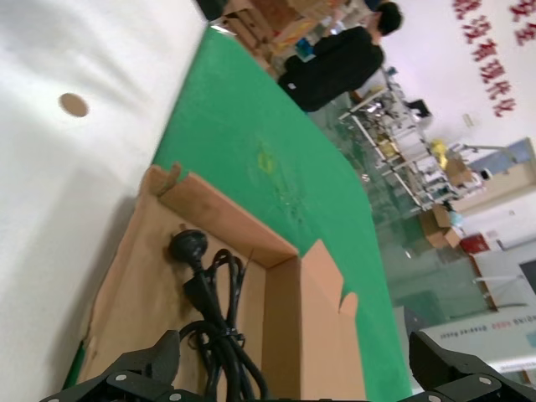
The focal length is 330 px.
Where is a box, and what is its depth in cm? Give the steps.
Location: (440, 234)
Endpoints: (429, 210), (446, 245)
Span in pixels = sqrt((446 - 429)^2 + (245 - 210)^2) = 39 px
Physical span ≈ 59.6 cm
Depth = focal length * physical span / span in pixels = 330 * 59.6 / 39 = 504.3 cm
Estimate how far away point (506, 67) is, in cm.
441.6
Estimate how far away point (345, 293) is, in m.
0.57
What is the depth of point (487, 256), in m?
5.95
